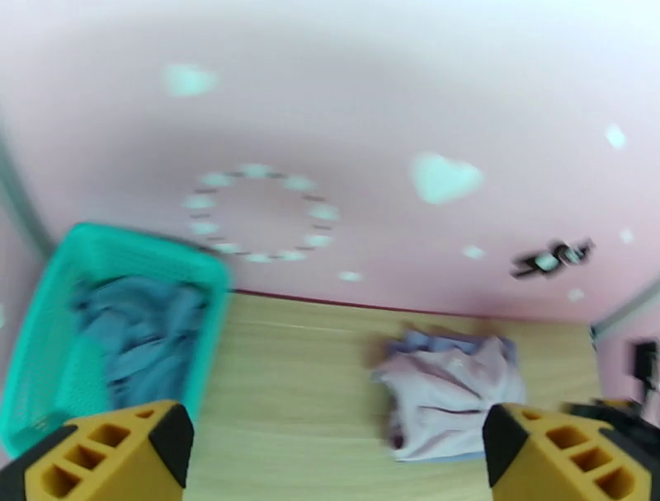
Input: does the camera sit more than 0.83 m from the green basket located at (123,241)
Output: no
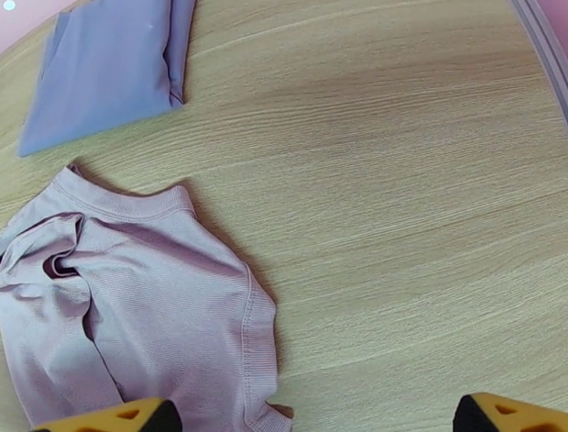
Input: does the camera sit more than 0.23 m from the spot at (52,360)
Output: yes
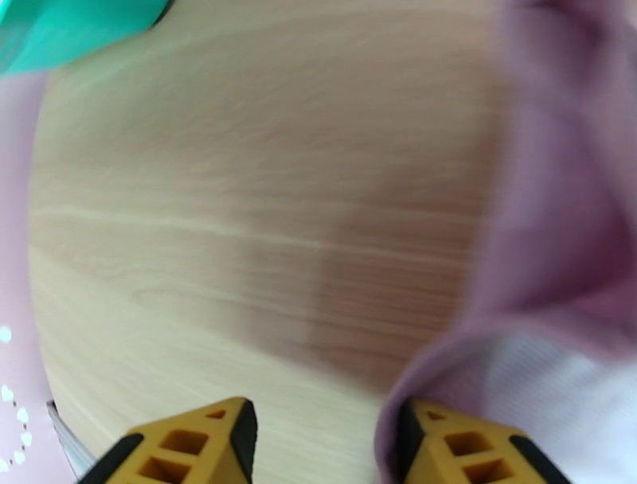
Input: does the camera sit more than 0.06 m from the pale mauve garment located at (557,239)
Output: yes
